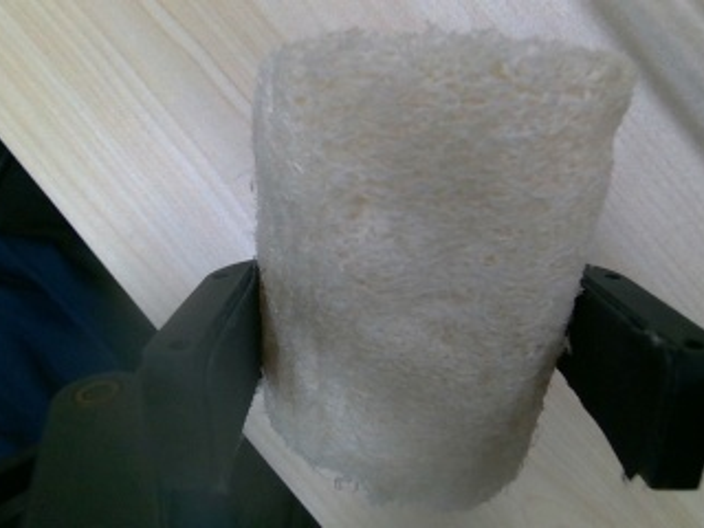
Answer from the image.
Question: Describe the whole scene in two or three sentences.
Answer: A pale, fibrous loofah sponge sits between two black gripper jaws, filling the middle of the view. Behind it is a light surface with a wood grain, and dark blue and black areas show at the left edge.

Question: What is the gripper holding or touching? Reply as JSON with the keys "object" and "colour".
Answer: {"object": "loofah sponge", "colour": "off-white"}

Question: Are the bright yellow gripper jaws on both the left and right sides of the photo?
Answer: There is a jaw on each side, but they are black, not bright yellow.

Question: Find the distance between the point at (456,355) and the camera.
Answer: The distance from the camera to the point at (456,355) is 7 cm.

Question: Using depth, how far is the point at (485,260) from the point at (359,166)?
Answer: Between the point at (485,260) and the point at (359,166), the distance is 2 cm.

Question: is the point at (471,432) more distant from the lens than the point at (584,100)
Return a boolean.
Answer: true

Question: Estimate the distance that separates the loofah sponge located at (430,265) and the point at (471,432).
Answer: Going straight from the loofah sponge located at (430,265) to the point at (471,432) covers 3 cm.

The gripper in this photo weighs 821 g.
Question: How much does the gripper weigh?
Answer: The gripper weighs 821 g.

